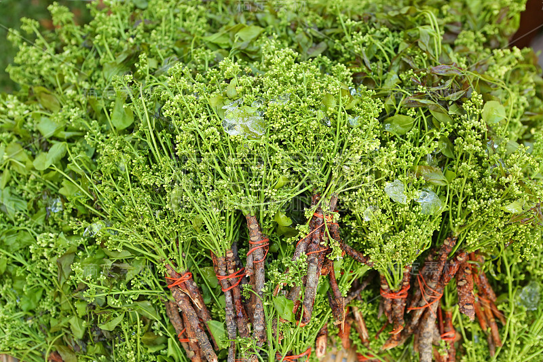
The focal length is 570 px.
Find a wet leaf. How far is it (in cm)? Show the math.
Position in the image: (432, 174)
Edges: (416, 168), (446, 182)
Span in the image = √((446 - 416)² + (182 - 168)²) = 33 px
Physical span ≈ 3.8 cm
Distance from the camera = focal length × physical span / span in the image = 570 × 3.8 / 33 = 65.6 cm
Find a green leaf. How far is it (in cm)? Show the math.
Position in the image: (121, 115)
Edges: (118, 96), (123, 128)
Span in the image = √((123 - 118)² + (128 - 96)²) = 32 px
Physical span ≈ 3.9 cm
Distance from the camera = focal length × physical span / span in the image = 570 × 3.9 / 32 = 69.5 cm
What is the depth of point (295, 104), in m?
0.61
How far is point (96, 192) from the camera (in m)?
0.67
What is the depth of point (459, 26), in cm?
80.2
